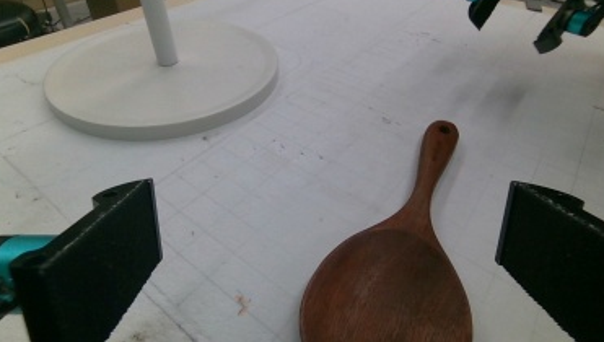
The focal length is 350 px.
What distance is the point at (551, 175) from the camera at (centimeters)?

25.4 cm

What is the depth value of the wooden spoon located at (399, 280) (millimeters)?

173 mm

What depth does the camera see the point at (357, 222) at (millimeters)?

214 mm

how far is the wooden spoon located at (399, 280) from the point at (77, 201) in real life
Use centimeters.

19.6 cm

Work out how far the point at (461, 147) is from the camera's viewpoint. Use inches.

10.7 in

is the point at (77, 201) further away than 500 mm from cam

No

